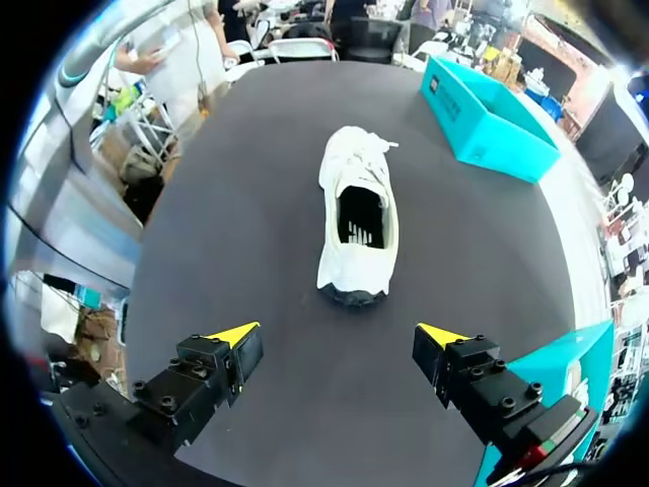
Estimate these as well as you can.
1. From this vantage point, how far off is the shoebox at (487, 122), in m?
0.272 meters.
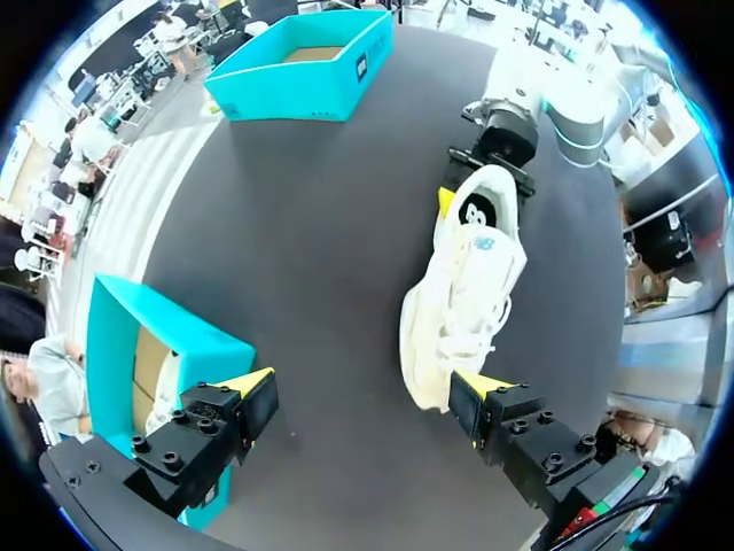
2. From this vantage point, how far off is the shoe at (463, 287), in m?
0.220 meters.
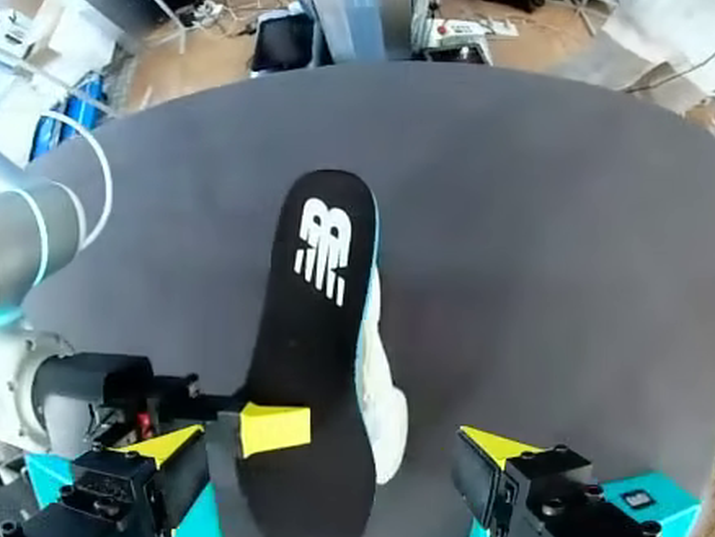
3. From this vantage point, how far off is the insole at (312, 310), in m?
0.186 meters.
